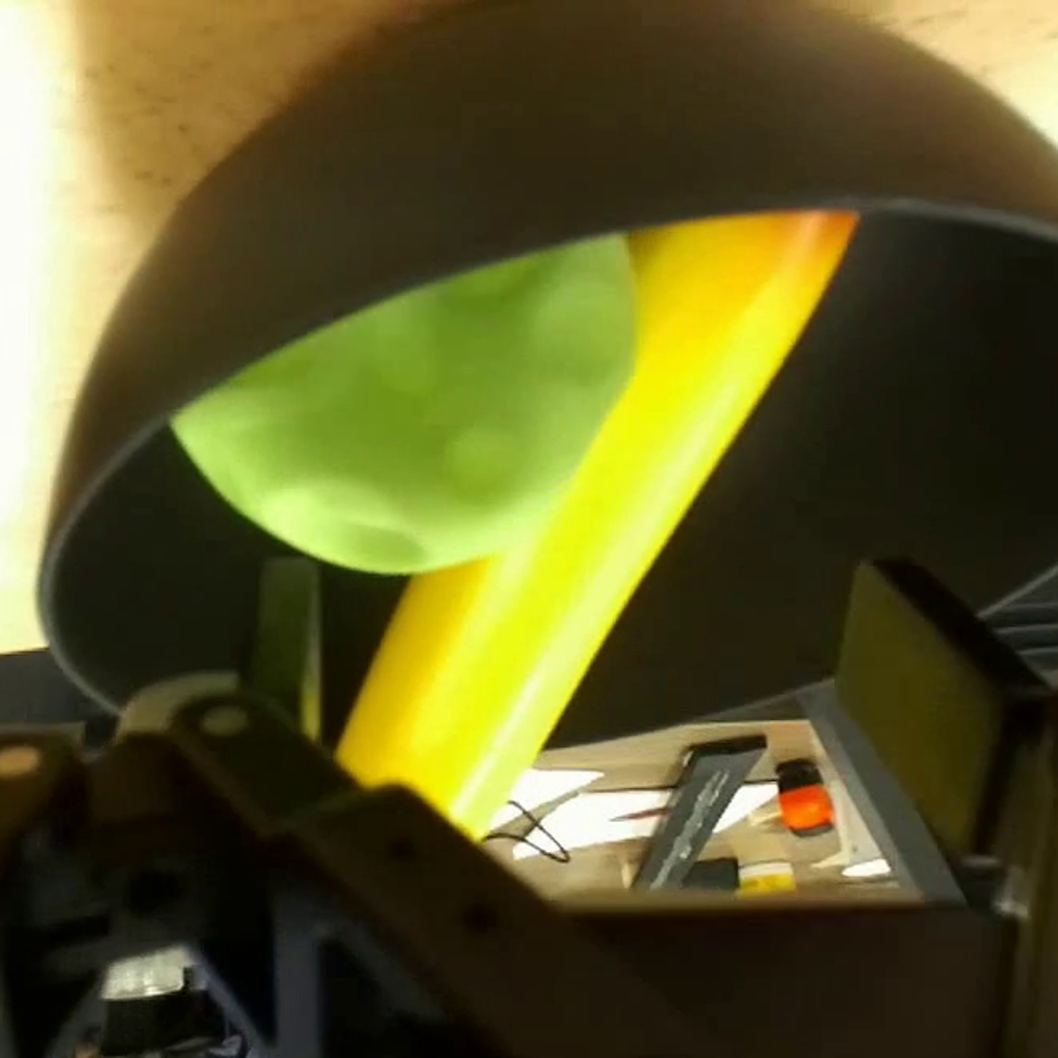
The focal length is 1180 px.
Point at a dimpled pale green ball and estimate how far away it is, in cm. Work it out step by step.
Pixel: (394, 439)
Opposite edges: (224, 497), (632, 361)
Apparent size = sqrt((632 - 224)^2 + (497 - 361)^2) = 430 px
True size: about 5.7 cm
Distance = focal length * true size / apparent size = 1180 * 5.7 / 430 = 15.6 cm
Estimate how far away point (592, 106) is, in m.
0.116
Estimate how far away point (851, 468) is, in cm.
21.7
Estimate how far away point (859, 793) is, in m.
1.083
